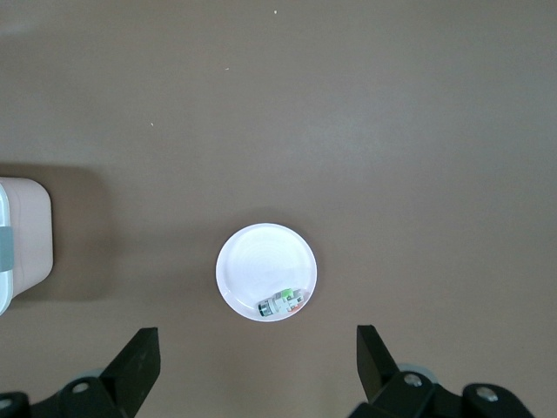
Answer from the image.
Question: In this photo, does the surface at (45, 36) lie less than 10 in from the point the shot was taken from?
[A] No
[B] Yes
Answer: A

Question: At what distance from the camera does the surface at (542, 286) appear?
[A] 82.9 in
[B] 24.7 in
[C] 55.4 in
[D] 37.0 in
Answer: B

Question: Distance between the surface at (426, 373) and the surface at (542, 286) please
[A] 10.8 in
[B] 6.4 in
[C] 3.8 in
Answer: A

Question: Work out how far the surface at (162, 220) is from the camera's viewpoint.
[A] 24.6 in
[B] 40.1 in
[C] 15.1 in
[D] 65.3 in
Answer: A

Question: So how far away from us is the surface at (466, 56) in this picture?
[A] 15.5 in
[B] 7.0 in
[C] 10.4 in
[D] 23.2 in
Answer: D

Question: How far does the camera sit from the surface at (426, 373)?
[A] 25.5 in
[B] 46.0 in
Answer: A

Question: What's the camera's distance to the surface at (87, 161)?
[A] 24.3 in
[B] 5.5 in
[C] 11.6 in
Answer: A

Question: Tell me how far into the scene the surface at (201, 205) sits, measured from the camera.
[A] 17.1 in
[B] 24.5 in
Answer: B

